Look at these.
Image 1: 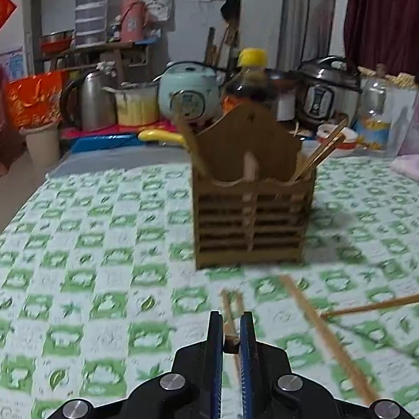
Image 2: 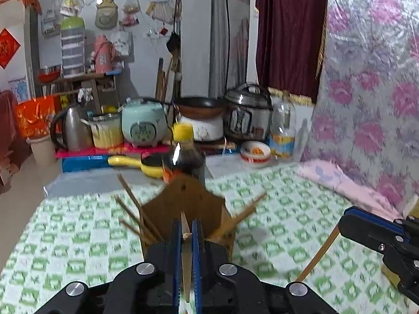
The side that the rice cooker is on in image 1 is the right.
